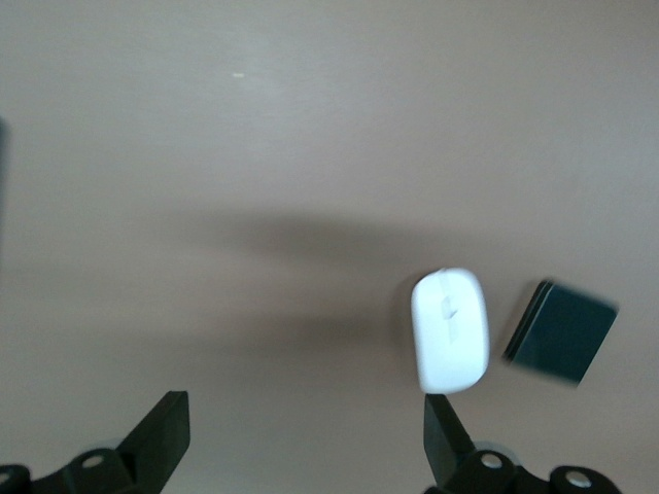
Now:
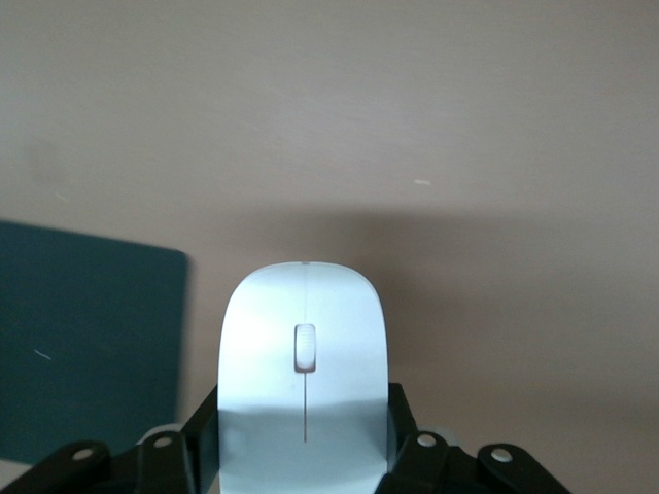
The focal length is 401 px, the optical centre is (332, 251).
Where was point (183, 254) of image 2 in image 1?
[2, 122]
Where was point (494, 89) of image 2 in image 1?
out of view
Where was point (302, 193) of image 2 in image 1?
[127, 75]
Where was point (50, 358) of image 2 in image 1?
out of view
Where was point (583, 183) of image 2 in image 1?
[375, 95]
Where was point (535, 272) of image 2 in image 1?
[336, 169]
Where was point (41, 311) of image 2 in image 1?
out of view
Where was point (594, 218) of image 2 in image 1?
[384, 126]
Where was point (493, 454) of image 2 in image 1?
on the gripper
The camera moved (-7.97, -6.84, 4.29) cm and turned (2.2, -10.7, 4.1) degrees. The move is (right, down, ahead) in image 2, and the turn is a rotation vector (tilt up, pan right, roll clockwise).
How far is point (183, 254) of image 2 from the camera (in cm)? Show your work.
Match in image 1: (2, 122)
Lens distortion: small
With the camera's turn undone = (2, 122) rotated by (-2.2, 10.7, -4.1) degrees = (108, 171)
Disparity in y = 171 - 254 = -83 px
Pixels from centre = 171 - 251 = -80 px
Depth = (focal length · move down - pixels from centre · move ahead) / disparity = (401 · (-6.84) - (-80) · 4.29) / (-83) = (-2742.84 - (-343.2)) / (-83) = -2399.64 / (-83) = 28.9 cm
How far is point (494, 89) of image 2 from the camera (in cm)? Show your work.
Match in image 1: out of view, so can't triangulate
Estimated depth ≈ 24.8 cm
